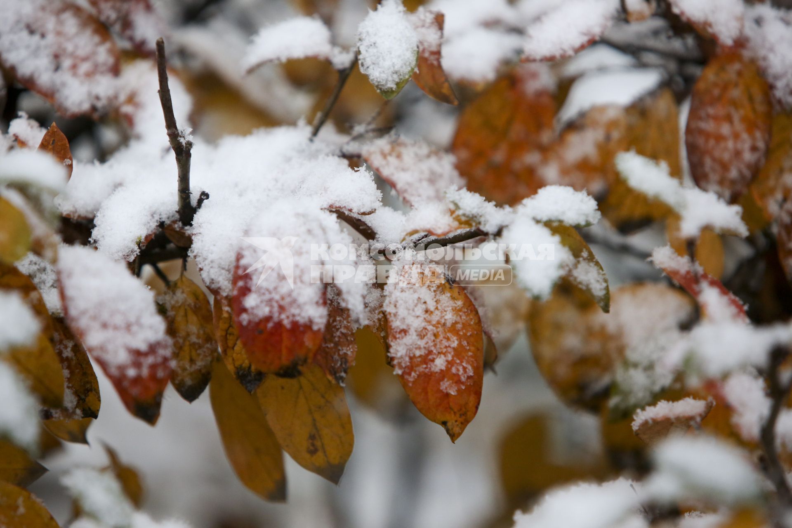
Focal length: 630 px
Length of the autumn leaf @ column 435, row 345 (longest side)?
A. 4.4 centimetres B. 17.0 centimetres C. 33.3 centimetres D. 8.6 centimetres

A

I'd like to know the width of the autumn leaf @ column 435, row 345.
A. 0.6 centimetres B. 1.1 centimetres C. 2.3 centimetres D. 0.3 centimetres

C

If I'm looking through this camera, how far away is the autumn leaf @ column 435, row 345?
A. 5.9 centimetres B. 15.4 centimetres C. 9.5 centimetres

B

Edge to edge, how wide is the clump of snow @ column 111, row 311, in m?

0.018 metres

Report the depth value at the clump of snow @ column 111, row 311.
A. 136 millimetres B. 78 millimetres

A

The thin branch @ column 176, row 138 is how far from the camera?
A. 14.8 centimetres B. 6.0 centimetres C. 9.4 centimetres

A

